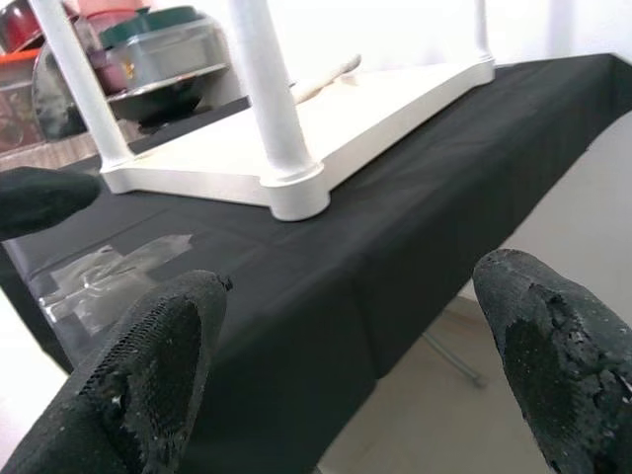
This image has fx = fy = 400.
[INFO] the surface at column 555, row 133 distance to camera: 19.5 in
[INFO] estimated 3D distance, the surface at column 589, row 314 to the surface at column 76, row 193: 8.0 in
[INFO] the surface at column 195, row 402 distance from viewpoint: 3.2 in
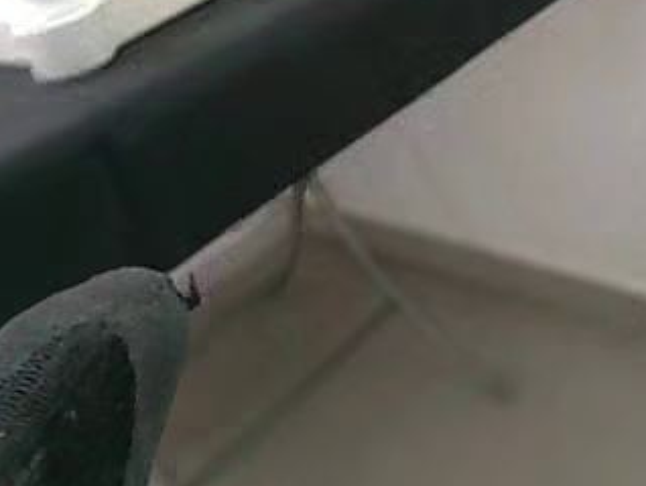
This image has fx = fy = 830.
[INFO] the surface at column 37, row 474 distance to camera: 2.7 in
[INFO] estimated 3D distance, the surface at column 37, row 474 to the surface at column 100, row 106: 16.7 in
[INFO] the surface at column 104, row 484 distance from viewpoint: 3.1 in
